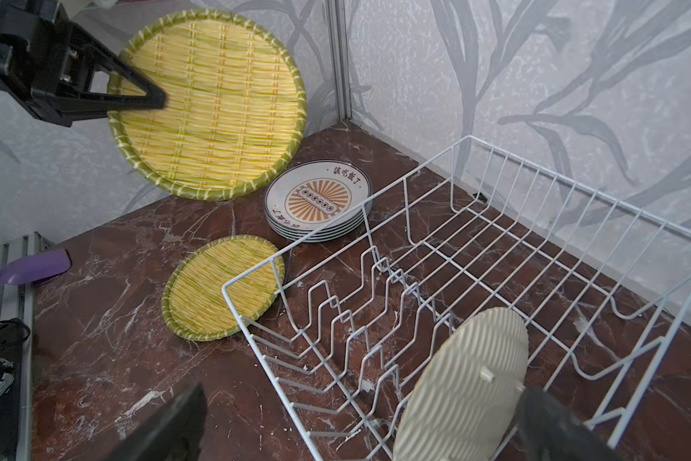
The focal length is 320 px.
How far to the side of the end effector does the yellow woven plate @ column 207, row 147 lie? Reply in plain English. Around 15.0 cm to the left.
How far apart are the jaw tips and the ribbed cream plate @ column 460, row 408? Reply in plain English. 18.2 cm from the fingertips.
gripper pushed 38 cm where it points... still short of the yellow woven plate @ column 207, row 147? No
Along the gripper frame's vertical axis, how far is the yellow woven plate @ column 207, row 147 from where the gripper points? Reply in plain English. Looks like 0.8 cm up.
